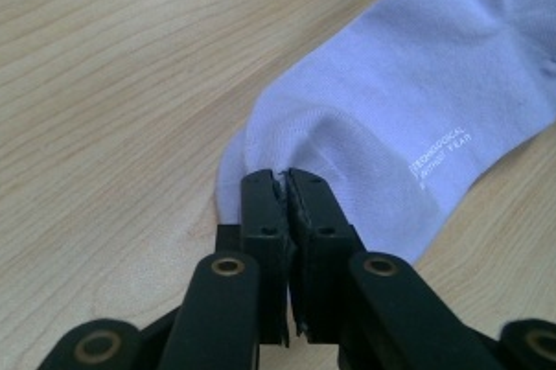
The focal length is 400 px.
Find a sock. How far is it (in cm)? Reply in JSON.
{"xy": [450, 74], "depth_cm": 15.7}
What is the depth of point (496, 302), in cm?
15.1
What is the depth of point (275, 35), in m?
0.19
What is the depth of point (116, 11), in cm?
18.8
